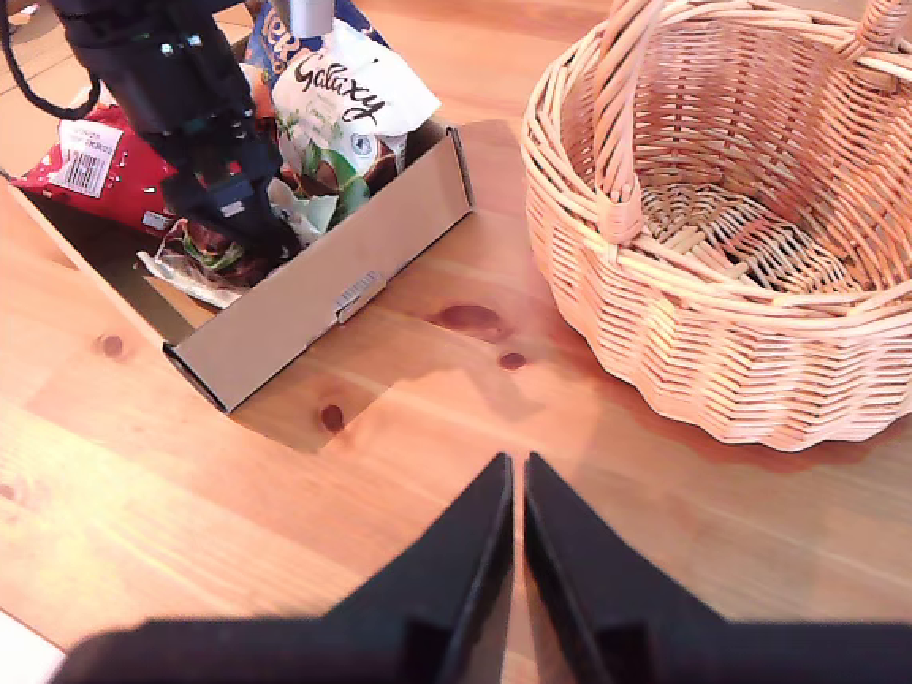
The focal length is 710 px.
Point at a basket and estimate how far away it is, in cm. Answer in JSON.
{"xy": [765, 186], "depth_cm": 41.7}
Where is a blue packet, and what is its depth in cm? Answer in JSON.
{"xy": [271, 45], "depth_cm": 45.9}
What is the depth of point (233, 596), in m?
0.337
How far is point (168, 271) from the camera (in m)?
0.436
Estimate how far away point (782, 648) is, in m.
0.054
